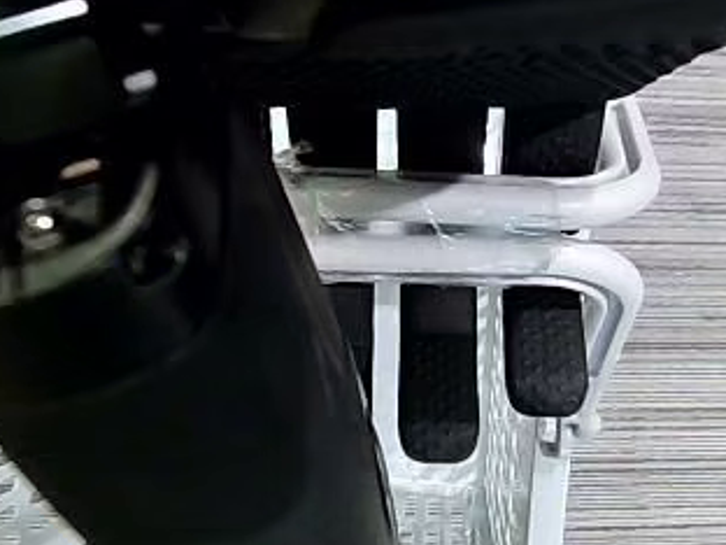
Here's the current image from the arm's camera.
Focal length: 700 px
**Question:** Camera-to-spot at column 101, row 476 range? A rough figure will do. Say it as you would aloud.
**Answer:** six centimetres

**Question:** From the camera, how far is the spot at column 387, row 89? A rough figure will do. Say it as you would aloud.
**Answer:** seven centimetres

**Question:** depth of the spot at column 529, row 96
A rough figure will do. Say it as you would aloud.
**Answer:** eight centimetres

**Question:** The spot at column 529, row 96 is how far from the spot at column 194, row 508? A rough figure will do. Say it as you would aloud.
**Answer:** five centimetres

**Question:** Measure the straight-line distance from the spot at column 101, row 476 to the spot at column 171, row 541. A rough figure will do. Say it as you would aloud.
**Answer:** one centimetre

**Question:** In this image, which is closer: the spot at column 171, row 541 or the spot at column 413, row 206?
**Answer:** the spot at column 171, row 541

